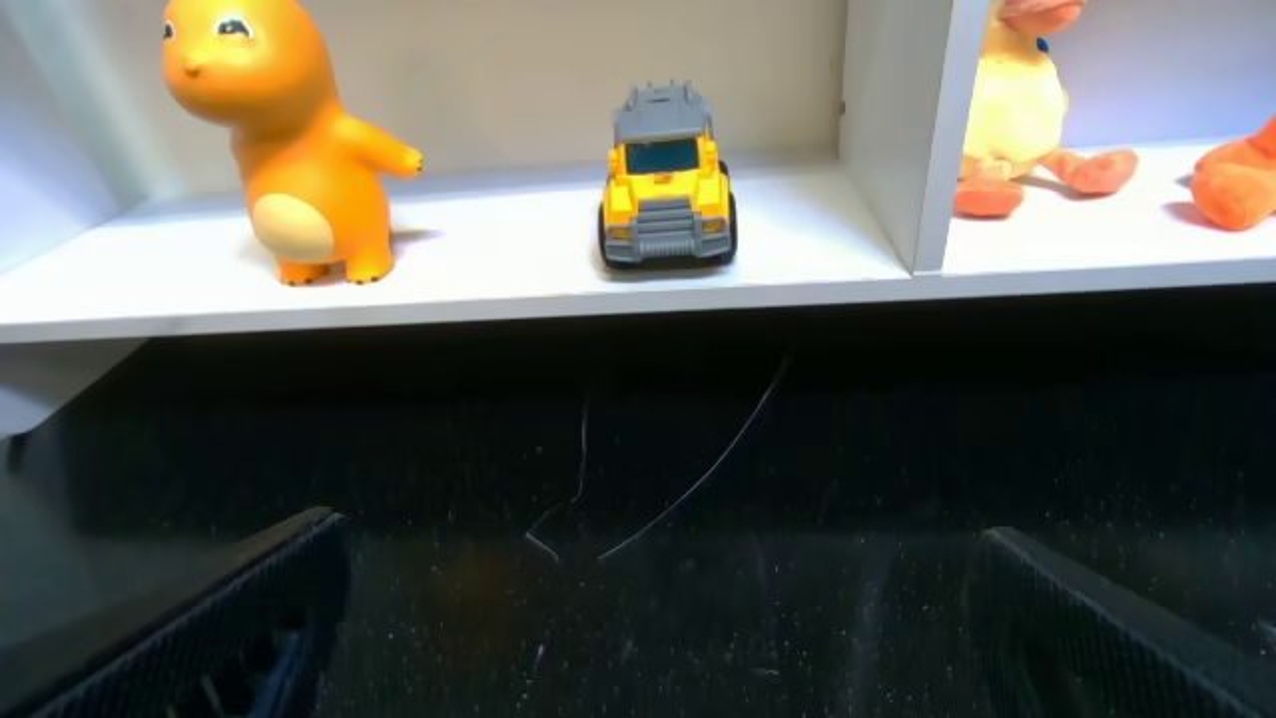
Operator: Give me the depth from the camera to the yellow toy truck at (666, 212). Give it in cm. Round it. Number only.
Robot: 28
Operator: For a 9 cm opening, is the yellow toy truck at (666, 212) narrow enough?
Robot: Yep
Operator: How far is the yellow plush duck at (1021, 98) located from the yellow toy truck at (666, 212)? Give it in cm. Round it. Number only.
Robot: 19
